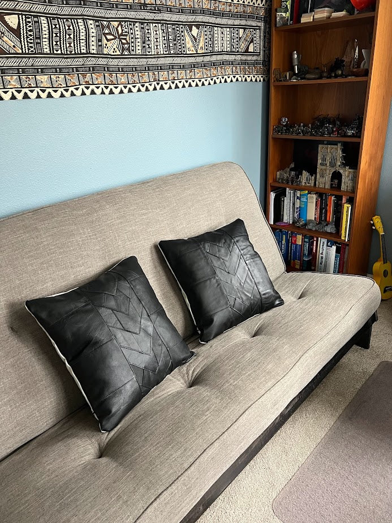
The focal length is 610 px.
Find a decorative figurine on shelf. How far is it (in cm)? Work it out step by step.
Pixel: (322, 226)
Opposite edges: (306, 223), (336, 229)
Size in pixels = sqrt((336 - 306)**2 + (229 - 223)**2) = 31 px
Actual size ~ 18.2 cm
Distance = focal length * actual size / size in pixels = 610 * 18.2 / 31 = 358.1 cm
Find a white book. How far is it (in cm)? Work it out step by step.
Pixel: (322, 254)
Opposite edges: (321, 271), (323, 238)
Size in pixels = sqrt((323 - 321)**2 + (271 - 238)**2) = 33 px
Actual size ~ 20.5 cm
Distance = focal length * actual size / size in pixels = 610 * 20.5 / 33 = 378.9 cm
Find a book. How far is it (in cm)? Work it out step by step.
Pixel: (345, 221)
Opposite edges: (344, 239), (347, 202)
Size in pixels = sqrt((347 - 344)**2 + (239 - 202)**2) = 37 px
Actual size ~ 21.2 cm
Distance = focal length * actual size / size in pixels = 610 * 21.2 / 37 = 349.5 cm
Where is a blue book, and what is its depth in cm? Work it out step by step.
Pixel: (285, 245)
Opposite edges: (284, 230), (285, 262)
Size in pixels = sqrt((285 - 284)**2 + (262 - 230)**2) = 32 px
Actual size ~ 20.0 cm
Distance = focal length * actual size / size in pixels = 610 * 20.0 / 32 = 381.2 cm
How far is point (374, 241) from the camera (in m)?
3.818
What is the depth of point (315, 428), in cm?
278.3
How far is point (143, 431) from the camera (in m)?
2.342
